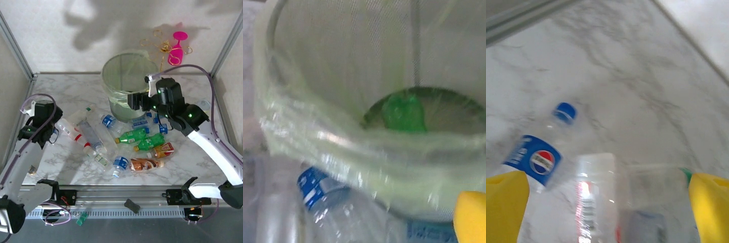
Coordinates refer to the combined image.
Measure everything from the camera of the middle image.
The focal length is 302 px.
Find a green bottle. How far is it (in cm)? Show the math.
Position in the image: (404, 112)
Endpoints: (381, 113), (423, 113)
Apparent size = 423 - 381 = 42 px
Physical size ≈ 6.5 cm
Depth = focal length * physical size / apparent size = 302 * 6.5 / 42 = 46.7 cm
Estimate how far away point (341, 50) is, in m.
0.361
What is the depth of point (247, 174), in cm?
44.4
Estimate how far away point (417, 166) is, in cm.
15.6
